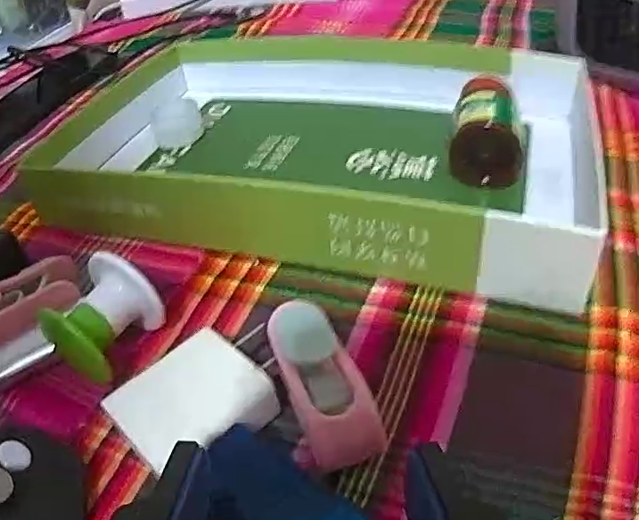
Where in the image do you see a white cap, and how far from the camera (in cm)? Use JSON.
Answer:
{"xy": [177, 124], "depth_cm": 27.2}

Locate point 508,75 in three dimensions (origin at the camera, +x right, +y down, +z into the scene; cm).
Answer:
(9.8, -9.7, 26.3)

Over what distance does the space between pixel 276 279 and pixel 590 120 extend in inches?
5.56

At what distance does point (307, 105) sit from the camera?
296 millimetres

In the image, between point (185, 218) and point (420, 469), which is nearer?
point (420, 469)

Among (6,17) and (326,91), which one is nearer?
(326,91)

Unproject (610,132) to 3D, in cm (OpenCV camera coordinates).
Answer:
(15.2, -7.0, 25.5)

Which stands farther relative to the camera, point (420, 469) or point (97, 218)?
point (97, 218)

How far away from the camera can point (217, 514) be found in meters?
0.123

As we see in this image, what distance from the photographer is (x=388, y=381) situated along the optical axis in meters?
0.158

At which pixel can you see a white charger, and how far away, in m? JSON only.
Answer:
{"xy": [200, 402], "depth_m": 0.138}

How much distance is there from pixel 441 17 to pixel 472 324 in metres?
0.341

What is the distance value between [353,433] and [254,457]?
0.025 metres

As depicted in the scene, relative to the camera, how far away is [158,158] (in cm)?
27.4

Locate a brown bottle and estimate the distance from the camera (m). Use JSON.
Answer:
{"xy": [487, 142], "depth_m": 0.208}

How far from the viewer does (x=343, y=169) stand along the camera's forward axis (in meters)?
0.244

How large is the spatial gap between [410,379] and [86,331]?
3.93 inches

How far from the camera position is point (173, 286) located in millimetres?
201

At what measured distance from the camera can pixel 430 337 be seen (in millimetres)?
169

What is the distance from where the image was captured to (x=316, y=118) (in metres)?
0.284
